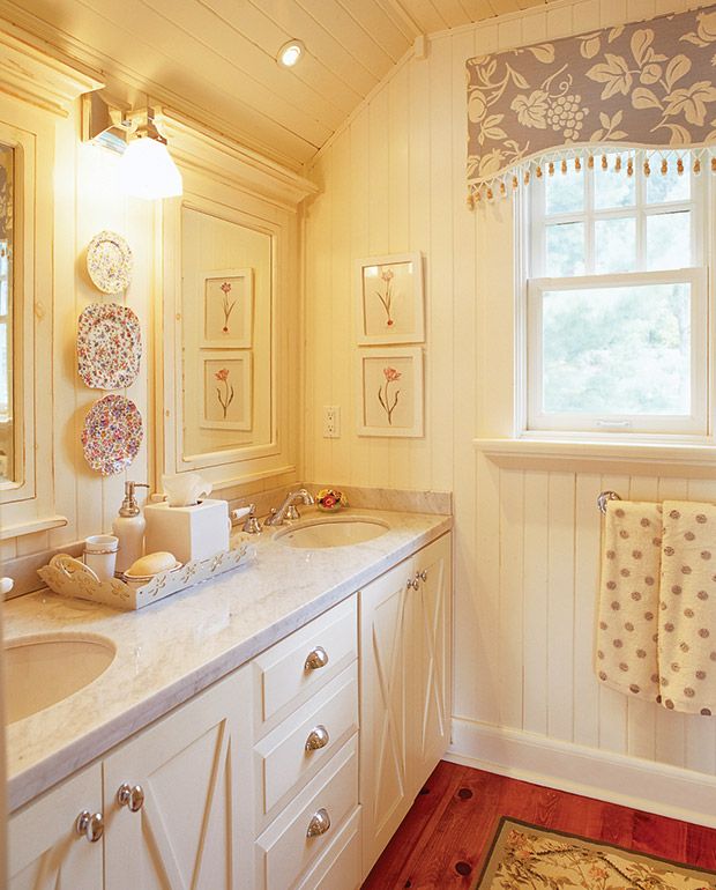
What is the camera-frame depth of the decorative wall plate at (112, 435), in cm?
167.7
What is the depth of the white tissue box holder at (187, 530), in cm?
159.2
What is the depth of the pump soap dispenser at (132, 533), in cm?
155.6
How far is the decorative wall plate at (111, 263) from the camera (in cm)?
165.8
